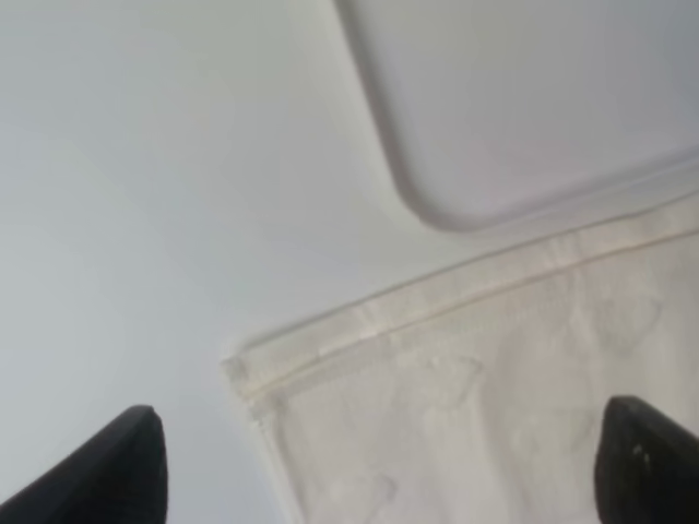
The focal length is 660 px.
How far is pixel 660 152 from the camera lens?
30.4 centimetres

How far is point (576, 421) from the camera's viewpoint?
1.039ft

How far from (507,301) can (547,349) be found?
0.099ft

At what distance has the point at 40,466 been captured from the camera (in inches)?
11.81

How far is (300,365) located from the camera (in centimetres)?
30.3

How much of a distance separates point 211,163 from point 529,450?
0.650 feet

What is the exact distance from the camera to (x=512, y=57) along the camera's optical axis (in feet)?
0.95

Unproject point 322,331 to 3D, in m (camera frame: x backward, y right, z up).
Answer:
(-0.301, -0.012, -0.033)

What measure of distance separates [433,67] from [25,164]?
0.579 ft

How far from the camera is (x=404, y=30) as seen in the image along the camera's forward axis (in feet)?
0.93

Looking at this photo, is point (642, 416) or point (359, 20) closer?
point (642, 416)

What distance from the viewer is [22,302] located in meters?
0.29

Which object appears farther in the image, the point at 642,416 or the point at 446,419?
the point at 446,419

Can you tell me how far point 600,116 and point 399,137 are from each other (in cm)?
9.1

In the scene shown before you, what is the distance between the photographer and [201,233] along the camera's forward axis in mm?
291

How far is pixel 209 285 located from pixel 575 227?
0.551 ft

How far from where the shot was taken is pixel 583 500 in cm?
32.3

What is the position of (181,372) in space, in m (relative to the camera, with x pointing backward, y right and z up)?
(-0.300, -0.076, -0.052)

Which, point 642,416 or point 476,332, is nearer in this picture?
point 642,416

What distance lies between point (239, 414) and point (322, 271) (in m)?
0.08

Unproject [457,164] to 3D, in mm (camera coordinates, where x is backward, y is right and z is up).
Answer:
(-295, 48, 42)
